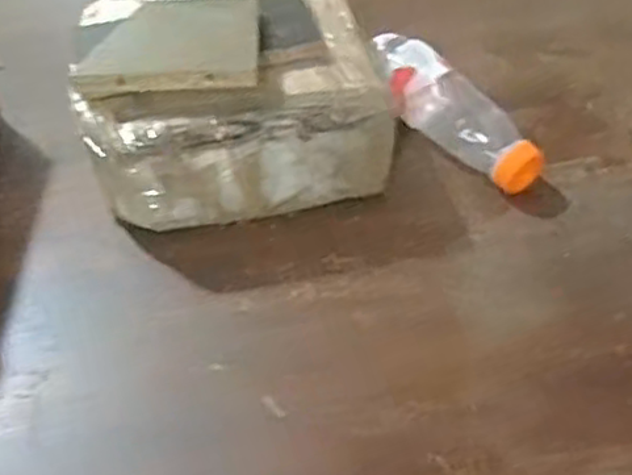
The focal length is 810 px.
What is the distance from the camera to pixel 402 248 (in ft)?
2.064

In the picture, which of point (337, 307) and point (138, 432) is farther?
point (337, 307)

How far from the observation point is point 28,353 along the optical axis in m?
0.562

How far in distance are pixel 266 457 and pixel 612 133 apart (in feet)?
1.339

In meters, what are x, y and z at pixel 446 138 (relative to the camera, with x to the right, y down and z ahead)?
(0.108, -0.081, 0.685)

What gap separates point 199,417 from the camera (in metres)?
0.532

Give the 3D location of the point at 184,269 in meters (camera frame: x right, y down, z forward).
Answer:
(-0.100, 0.024, 0.610)

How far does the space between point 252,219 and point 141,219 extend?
0.287ft

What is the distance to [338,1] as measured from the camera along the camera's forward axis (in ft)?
2.182

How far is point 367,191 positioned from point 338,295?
98mm

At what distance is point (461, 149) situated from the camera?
0.674 metres

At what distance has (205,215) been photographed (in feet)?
2.030

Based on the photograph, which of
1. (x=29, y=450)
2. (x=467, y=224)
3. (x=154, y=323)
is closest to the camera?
(x=29, y=450)

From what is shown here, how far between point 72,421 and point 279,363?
0.143m

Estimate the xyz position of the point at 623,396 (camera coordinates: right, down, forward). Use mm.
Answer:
(205, 107, 544)

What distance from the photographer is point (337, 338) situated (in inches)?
22.46

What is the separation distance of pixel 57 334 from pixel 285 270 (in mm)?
173

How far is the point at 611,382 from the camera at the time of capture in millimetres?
551

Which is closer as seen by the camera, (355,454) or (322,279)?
(355,454)

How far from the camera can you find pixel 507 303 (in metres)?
0.596

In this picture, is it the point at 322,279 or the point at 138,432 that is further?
the point at 322,279

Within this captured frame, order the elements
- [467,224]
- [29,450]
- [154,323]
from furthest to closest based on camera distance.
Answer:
[467,224] > [154,323] > [29,450]

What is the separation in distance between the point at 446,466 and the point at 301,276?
0.578 ft
